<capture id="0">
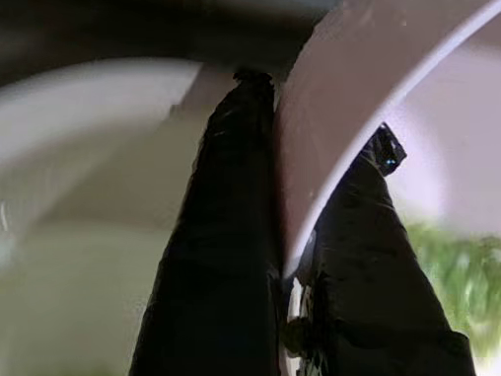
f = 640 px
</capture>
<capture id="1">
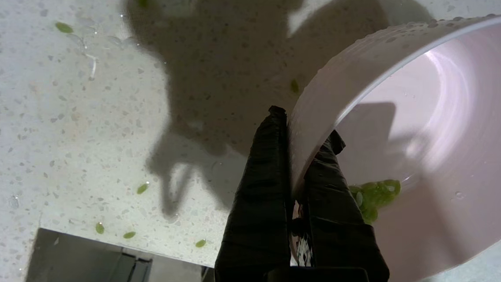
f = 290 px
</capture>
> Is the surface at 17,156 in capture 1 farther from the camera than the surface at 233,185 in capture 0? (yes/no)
yes
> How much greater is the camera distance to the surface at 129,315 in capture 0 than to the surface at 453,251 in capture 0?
about 7 cm
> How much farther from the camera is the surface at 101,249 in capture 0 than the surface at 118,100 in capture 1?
5 cm
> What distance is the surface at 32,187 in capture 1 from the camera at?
about 18 cm
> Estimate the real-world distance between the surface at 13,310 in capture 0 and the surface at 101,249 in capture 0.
about 3 cm
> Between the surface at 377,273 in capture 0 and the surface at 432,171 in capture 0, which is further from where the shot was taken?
the surface at 432,171 in capture 0
